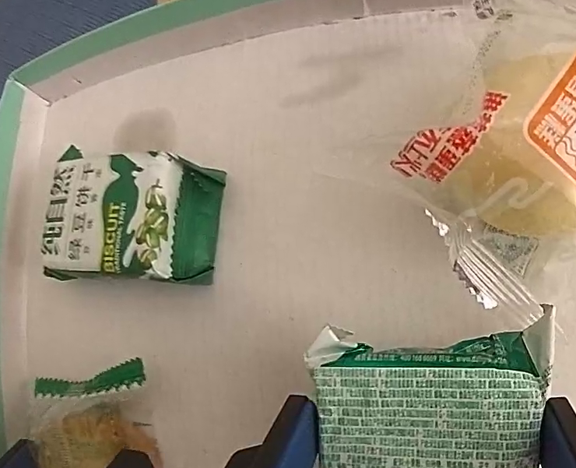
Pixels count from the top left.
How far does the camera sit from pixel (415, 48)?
Estimated at 16.0 cm.

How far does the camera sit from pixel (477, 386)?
Estimated at 9.8 cm.

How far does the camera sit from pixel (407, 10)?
Estimated at 16.5 cm.

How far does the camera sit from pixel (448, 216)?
Estimated at 10.5 cm.

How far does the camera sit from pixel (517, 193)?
Estimated at 9.5 cm.

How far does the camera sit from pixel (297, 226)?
Estimated at 15.7 cm.

